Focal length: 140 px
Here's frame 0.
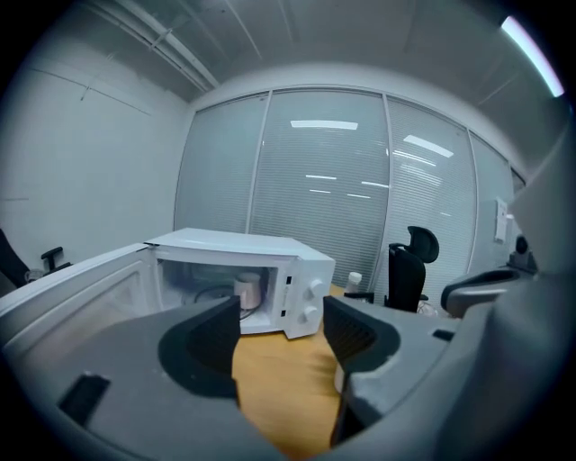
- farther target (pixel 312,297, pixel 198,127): pixel 198,127
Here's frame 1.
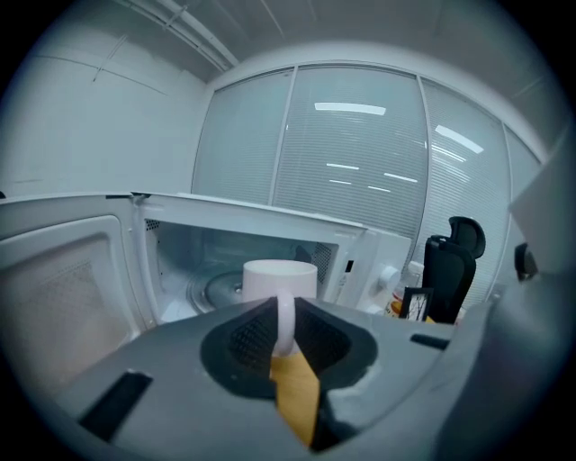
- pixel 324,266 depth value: 23.0cm
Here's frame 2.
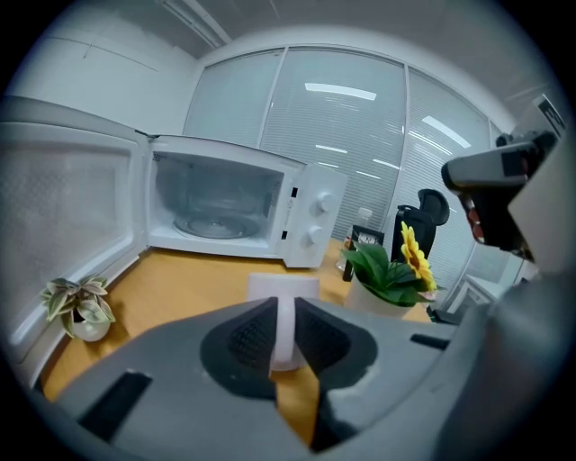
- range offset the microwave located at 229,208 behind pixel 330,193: 24.8cm
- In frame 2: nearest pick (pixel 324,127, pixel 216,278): pixel 216,278
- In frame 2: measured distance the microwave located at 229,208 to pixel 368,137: 103.9cm
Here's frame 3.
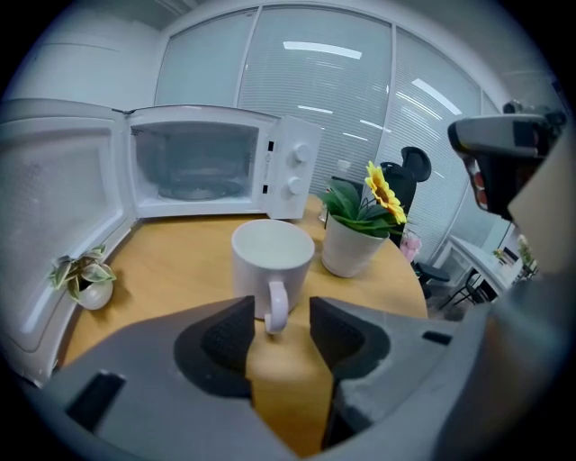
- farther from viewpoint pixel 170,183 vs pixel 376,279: pixel 170,183
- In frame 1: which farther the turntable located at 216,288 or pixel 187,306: the turntable located at 216,288
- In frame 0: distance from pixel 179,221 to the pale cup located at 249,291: 154.4cm
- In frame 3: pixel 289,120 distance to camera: 23.8cm
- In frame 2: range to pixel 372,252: 15.5cm
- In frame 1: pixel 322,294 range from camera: 21.8cm
